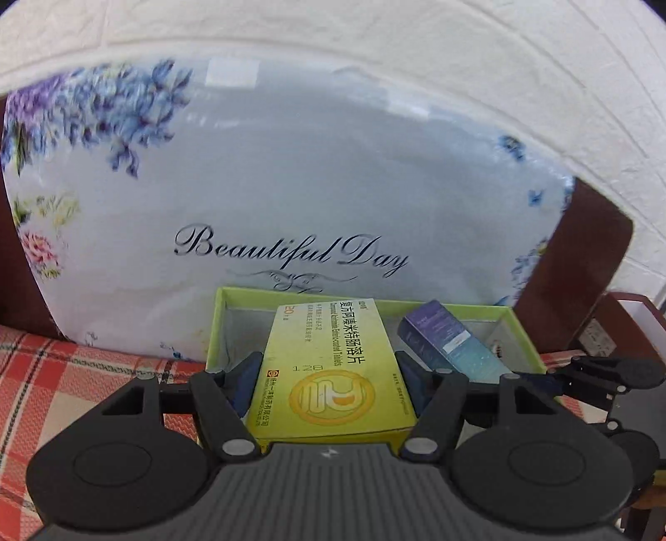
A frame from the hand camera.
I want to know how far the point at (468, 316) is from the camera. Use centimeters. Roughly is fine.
28 centimeters
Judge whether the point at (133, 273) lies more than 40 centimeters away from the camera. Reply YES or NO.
NO
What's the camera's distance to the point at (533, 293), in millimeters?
292 millimeters
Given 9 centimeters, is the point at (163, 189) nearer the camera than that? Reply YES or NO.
NO
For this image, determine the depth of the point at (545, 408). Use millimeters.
69 millimeters
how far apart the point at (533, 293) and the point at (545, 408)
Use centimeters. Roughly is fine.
28 centimeters
